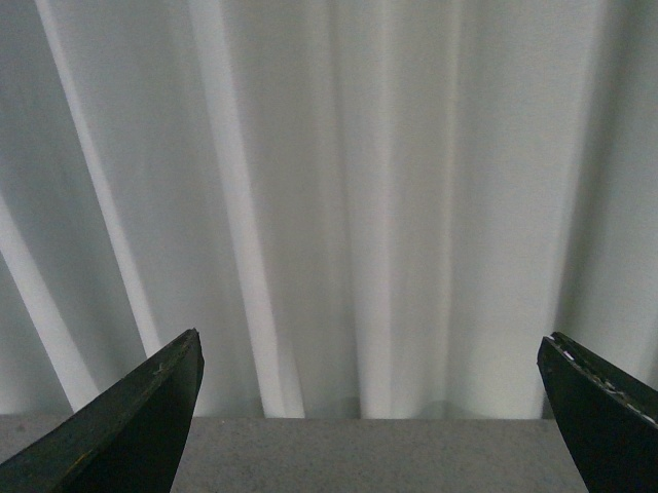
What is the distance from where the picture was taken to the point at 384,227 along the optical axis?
0.432 metres

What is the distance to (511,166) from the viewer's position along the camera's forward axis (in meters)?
0.408

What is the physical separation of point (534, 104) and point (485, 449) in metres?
0.404

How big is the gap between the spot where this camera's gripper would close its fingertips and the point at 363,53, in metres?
0.346

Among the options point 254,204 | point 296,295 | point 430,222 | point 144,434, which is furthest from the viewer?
point 296,295

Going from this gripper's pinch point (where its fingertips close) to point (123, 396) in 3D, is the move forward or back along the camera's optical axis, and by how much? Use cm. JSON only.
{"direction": "back", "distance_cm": 2.7}

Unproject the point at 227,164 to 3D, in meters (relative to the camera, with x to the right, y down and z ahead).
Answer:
(-0.104, -0.089, 0.419)

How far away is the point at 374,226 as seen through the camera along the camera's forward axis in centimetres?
43.9

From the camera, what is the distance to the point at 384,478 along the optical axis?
0.481 metres

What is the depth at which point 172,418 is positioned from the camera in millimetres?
85

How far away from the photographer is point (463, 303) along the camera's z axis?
505mm

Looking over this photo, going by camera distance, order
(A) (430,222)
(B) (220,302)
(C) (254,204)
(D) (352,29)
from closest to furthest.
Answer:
(D) (352,29)
(C) (254,204)
(A) (430,222)
(B) (220,302)

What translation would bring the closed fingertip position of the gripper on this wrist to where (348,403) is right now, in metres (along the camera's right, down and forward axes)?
(0.020, 0.204, 0.510)

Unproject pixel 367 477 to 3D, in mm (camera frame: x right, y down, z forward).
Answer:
(46, 269, 484)

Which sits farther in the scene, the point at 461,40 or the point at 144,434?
the point at 461,40

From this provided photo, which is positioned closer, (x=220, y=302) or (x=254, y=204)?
(x=254, y=204)

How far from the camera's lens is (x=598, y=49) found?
1.140 feet

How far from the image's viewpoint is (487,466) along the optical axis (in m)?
0.483

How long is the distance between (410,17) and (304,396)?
476mm

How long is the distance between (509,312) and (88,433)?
0.481 meters

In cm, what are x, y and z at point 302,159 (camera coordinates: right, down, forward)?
(-2.9, -10.0, 44.6)

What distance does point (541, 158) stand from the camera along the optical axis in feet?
1.283

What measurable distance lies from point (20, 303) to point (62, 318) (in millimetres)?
109

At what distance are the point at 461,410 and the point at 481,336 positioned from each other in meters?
0.139

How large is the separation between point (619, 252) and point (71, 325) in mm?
666

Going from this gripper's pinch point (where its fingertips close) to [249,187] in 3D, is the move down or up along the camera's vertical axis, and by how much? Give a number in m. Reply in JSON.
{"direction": "up", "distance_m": 0.088}
